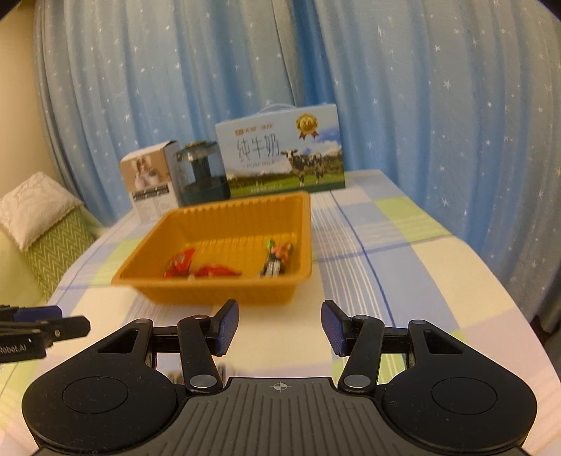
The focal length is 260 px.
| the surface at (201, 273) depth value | 14.2 inches. |
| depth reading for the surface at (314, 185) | 23.7 inches. |
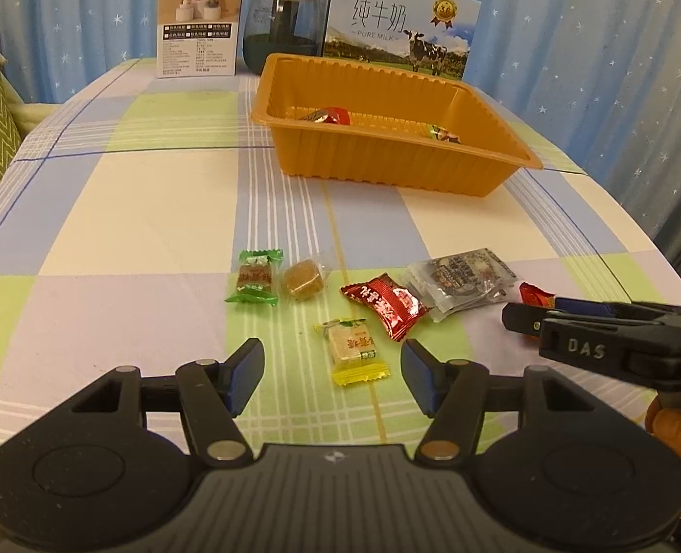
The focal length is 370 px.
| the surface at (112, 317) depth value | 7.4 inches. |
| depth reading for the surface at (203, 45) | 18.2 inches. |
